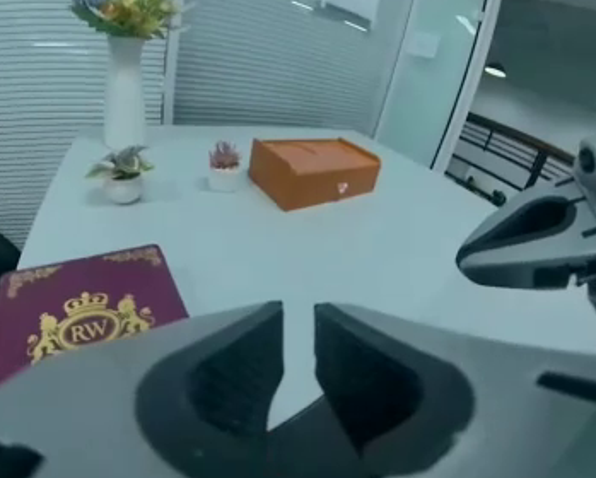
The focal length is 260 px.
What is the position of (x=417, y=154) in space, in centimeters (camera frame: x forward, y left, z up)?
(209.6, -108.4, 72.5)

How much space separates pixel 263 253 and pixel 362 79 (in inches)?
46.10

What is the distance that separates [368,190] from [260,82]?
67.8 centimetres

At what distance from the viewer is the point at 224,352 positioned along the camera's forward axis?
0.250ft

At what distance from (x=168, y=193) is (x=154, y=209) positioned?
5.0 cm

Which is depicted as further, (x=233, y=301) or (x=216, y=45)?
(x=216, y=45)

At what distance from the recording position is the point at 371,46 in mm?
1000

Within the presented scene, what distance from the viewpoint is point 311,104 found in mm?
1060

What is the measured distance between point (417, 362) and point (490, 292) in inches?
15.91

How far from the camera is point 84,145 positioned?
0.447 meters

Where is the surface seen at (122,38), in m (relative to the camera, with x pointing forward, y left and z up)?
(0.337, 0.346, 0.361)

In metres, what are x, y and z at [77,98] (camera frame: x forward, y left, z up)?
(0.593, 0.718, 0.407)

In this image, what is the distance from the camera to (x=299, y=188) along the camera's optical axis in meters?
0.418

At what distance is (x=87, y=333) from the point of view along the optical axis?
0.161 metres

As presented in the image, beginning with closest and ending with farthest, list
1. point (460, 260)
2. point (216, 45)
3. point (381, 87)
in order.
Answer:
point (460, 260), point (216, 45), point (381, 87)

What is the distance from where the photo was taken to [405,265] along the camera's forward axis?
379 millimetres

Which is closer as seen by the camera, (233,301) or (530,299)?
(233,301)

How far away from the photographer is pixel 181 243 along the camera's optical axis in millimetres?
321

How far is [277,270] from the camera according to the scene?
1.065ft

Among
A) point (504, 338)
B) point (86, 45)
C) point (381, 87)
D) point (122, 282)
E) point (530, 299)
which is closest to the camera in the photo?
point (122, 282)

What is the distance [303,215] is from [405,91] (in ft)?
7.059

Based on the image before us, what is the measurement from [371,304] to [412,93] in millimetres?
2255
